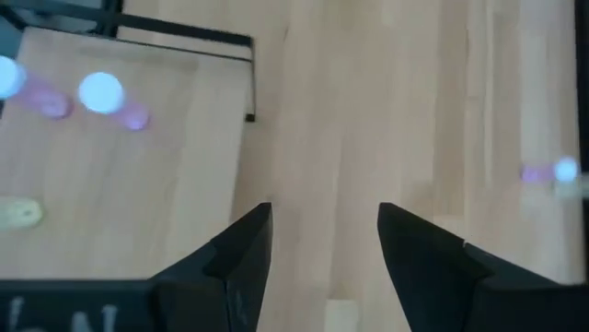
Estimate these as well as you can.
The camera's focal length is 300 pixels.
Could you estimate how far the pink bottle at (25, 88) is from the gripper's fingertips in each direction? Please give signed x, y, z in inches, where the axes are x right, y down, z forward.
(-7.5, -2.7, 3.5)
